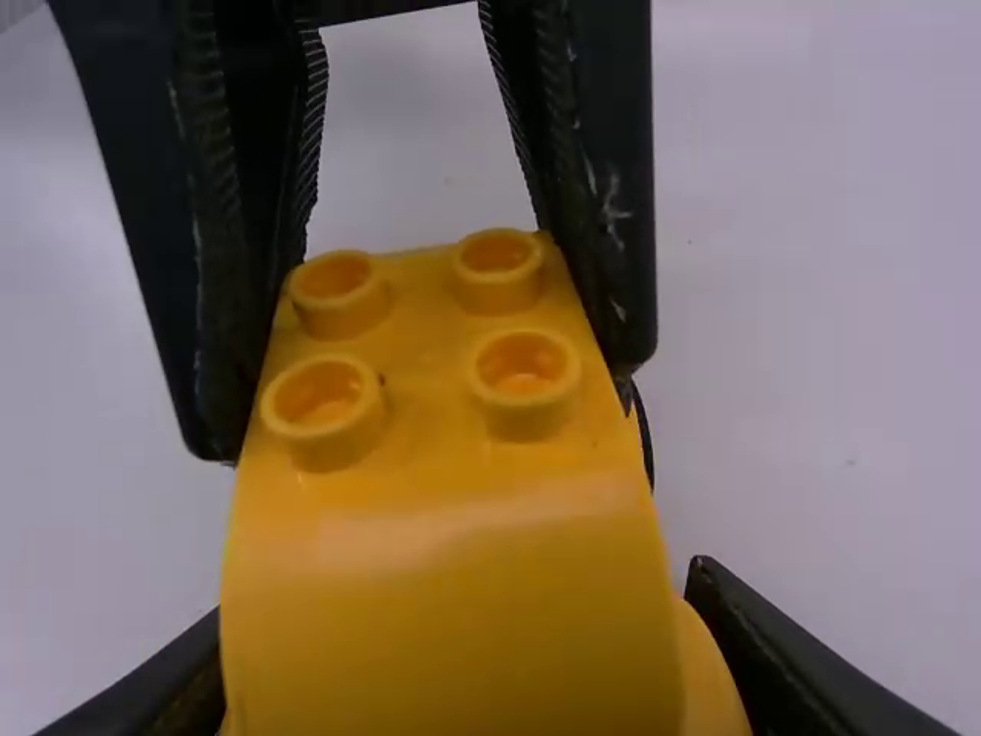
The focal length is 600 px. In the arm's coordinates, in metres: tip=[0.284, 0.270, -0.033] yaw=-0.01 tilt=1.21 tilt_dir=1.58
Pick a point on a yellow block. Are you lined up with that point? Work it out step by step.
Yellow block: pixel (443, 584)
Spot straight below the gripper: (496, 595)
Offset right in the image ≈ -0.003 m
Offset up in the image ≈ -0.020 m
Image right, in the arm's axes = (cos(yaw), sin(yaw)) = (cos(-0.01), sin(-0.01)) = (1.000, -0.010)
Image up, in the arm's axes = (-sin(yaw), cos(yaw)) = (0.010, 1.000)
Move = offset right × image right + offset up × image up = -0.003 × (1.000, -0.010) + (-0.020) × (0.010, 1.000) = (-0.003, -0.020) m
Goal = tip + move = (0.284, 0.270) + (-0.003, -0.020) = (0.281, 0.250) m
Length of the move = √((-0.003)² + (-0.020)²) = 0.02022 m
Lined up (within 0.02 m)? 0.02022 ≥ 0.02, so no
